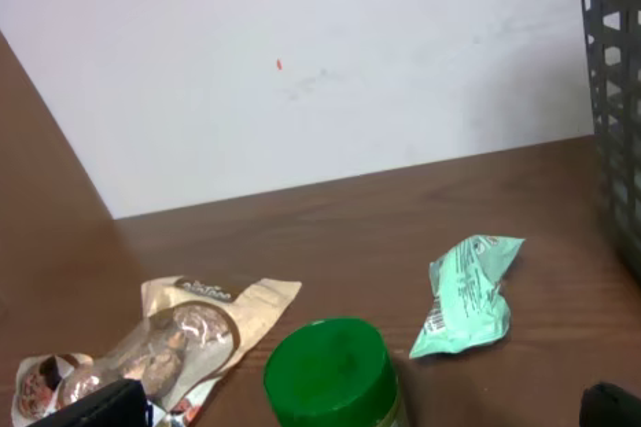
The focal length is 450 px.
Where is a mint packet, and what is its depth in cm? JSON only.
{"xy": [467, 317], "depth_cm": 29.3}
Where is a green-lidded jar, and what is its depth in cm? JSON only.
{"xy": [334, 391], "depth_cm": 21.2}
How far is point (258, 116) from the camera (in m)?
0.608
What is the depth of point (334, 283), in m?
0.432
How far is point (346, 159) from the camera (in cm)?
62.9
